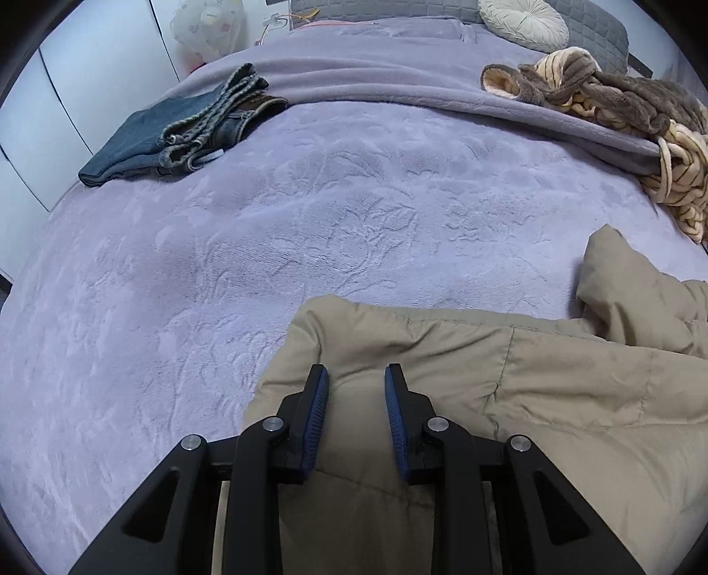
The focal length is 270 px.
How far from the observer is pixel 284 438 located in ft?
0.236

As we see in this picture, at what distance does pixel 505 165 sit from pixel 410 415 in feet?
0.834

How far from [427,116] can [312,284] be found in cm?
26.0

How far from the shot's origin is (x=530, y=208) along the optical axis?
0.184 metres

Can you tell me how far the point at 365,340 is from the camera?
13.0 centimetres

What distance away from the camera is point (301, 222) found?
0.605 ft

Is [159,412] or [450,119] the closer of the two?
[159,412]

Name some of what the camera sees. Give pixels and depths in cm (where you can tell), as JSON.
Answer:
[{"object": "purple bed cover", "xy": [221, 265], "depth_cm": 16.9}, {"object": "round cushion", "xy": [522, 22]}, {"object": "beige padded jacket", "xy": [531, 376], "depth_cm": 11.4}]

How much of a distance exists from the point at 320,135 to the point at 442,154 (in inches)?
5.04

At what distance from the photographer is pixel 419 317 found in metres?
0.142

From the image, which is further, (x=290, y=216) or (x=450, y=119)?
(x=450, y=119)

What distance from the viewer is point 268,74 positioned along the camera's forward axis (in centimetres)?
33.6

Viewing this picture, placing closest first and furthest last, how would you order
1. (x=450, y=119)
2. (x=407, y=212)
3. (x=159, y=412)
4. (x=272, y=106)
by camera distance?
(x=159, y=412)
(x=407, y=212)
(x=450, y=119)
(x=272, y=106)

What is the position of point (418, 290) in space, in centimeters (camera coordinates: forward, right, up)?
(15.8, 3.7, 0.6)

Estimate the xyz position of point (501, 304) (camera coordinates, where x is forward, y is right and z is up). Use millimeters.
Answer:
(150, 89, -2)

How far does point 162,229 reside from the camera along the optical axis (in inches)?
7.34

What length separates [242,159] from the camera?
24.0 centimetres
